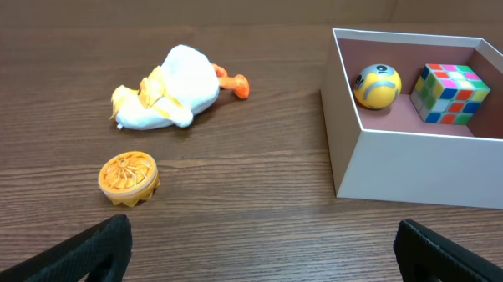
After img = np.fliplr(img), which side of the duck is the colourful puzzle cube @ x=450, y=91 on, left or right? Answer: left
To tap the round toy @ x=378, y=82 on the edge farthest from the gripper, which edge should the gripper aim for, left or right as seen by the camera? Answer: right
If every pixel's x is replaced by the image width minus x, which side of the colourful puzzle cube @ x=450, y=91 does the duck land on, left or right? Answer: right
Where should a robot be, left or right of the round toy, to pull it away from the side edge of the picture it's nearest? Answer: left
